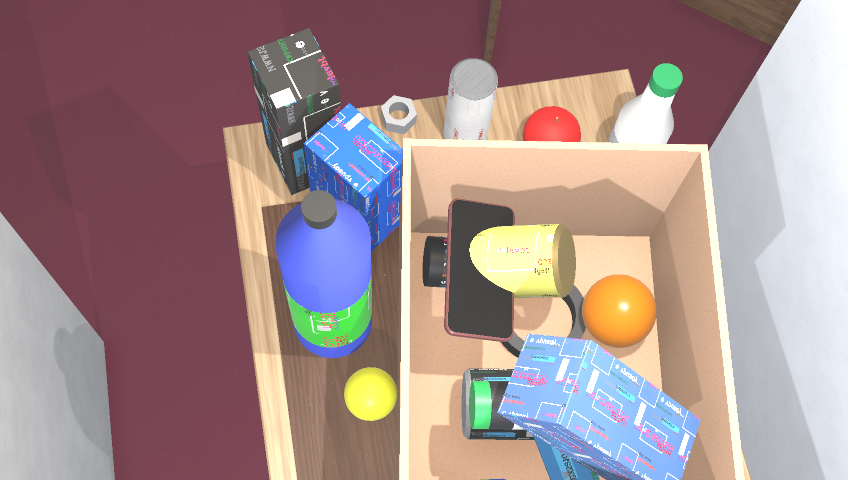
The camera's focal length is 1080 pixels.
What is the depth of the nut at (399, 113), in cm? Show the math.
Real size ~ 4.5 cm
Opposite edges: (399, 96), (399, 132)
Apparent size = 132 - 96 = 36 px
Distance from the camera = focal length * real size / apparent size = 1080 * 4.5 / 36 = 135.0 cm
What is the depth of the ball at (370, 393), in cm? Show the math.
Real size ~ 5.5 cm
Opposite edges: (370, 367), (370, 420)
Apparent size = 420 - 367 = 53 px
Distance from the camera = focal length * real size / apparent size = 1080 * 5.5 / 53 = 112.1 cm
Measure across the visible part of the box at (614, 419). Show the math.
Real size ~ 19.0 cm
Opposite edges: (517, 360), (686, 463)
Apparent size = sqrt((686 - 517)**2 + (463 - 360)**2) = 198 px
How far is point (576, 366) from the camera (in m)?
0.912
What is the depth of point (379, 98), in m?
2.162
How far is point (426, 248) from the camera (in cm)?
118.5
